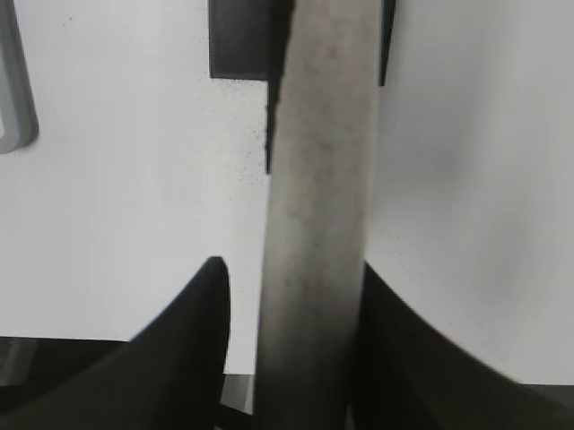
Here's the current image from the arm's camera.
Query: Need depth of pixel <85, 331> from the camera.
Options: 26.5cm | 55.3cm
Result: 26.5cm
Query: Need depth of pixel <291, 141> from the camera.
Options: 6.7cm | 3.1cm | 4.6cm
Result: 6.7cm
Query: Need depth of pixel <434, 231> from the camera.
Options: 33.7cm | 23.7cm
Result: 23.7cm
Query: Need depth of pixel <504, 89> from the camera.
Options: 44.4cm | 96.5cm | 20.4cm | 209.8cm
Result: 20.4cm
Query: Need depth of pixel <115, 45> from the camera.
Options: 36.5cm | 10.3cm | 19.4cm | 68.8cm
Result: 19.4cm
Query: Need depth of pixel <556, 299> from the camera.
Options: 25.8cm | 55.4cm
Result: 25.8cm
